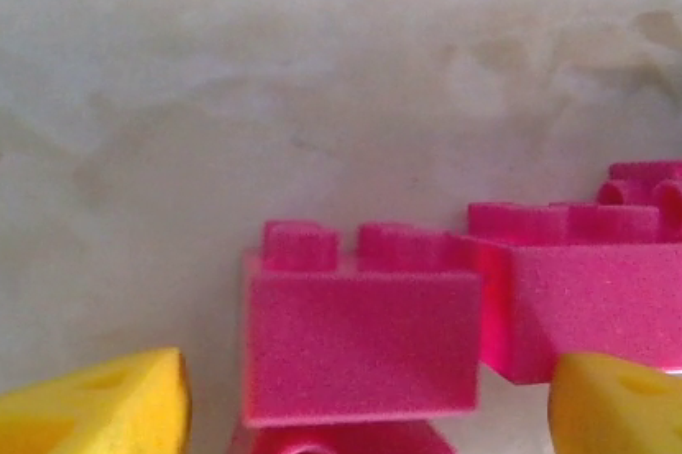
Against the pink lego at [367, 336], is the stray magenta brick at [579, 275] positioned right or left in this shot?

right

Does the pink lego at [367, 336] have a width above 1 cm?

yes

